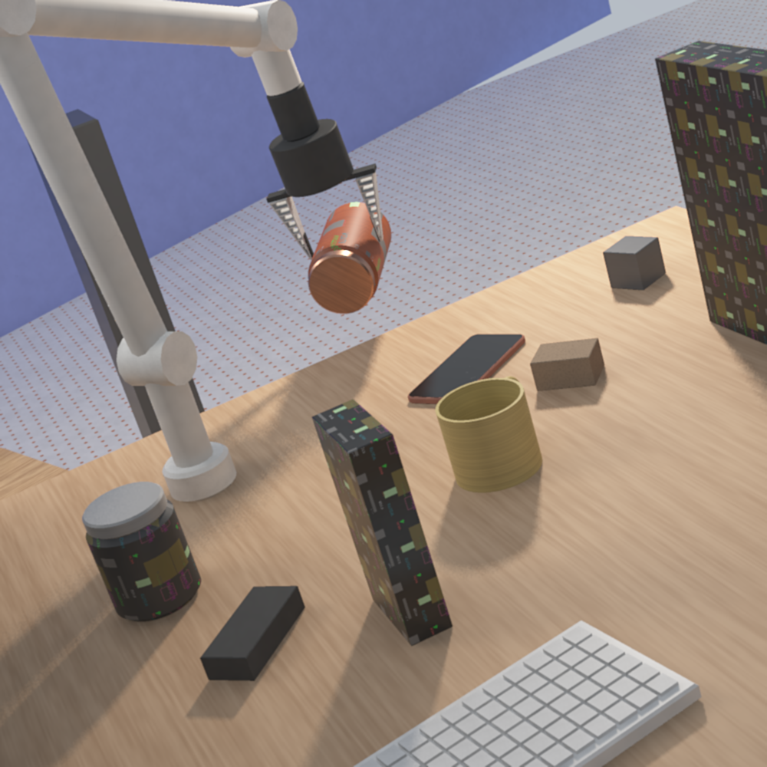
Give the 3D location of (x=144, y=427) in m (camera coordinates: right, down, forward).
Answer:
(-0.504, 0.093, 3.207)

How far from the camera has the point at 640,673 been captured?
42.18 inches

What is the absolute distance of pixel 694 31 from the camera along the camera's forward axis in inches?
248.56

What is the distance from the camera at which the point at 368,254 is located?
5.714 ft

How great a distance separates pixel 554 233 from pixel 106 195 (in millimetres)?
1947

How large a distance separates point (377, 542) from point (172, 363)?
1.349ft

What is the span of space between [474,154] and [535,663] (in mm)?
4601

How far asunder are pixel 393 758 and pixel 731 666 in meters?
0.25

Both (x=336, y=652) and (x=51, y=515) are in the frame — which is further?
(x=51, y=515)

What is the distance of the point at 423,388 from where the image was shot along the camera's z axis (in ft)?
5.35

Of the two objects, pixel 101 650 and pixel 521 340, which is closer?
pixel 101 650

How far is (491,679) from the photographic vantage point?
1119 millimetres

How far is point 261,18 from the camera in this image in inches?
64.65

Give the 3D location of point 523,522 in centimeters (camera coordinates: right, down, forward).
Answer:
(12.3, 12.2, 133.6)

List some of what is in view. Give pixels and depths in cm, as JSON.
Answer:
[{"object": "jar", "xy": [141, 551], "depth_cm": 132.9}]

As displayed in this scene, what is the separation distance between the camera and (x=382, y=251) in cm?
178.8

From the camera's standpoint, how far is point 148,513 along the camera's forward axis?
1.33m
